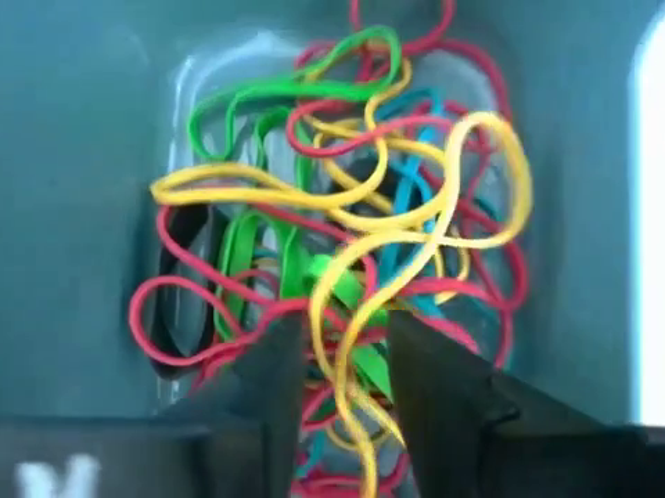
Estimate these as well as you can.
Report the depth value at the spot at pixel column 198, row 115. 14.4 cm.
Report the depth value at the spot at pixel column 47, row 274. 9.7 cm.
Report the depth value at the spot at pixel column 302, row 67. 14.5 cm.
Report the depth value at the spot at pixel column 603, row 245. 11.4 cm.
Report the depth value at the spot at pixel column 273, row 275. 12.6 cm.
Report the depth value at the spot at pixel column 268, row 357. 7.7 cm.
